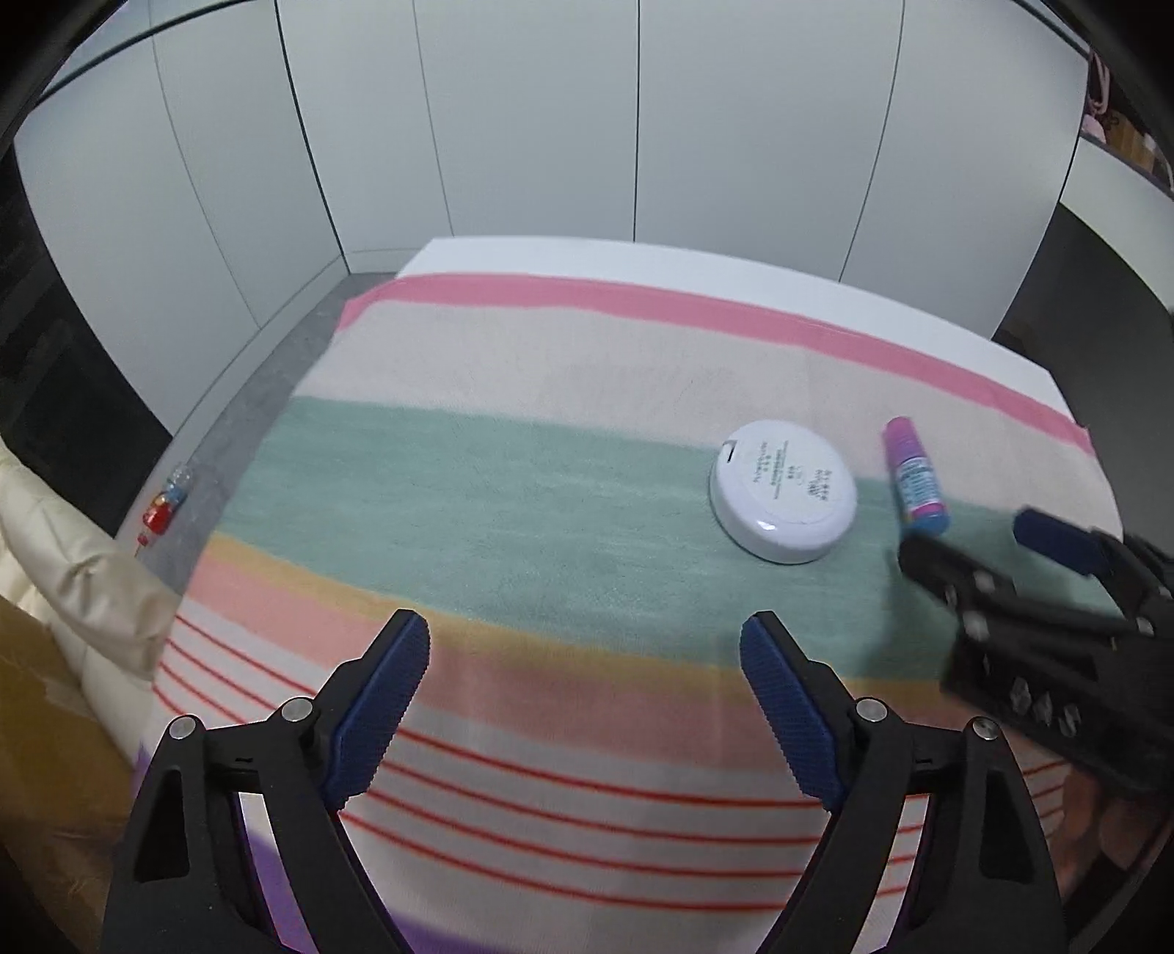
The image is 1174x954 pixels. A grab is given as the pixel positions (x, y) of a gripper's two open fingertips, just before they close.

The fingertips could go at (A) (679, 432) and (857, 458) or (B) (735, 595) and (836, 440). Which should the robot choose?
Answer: B

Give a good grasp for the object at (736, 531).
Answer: [[696, 442], [861, 553]]

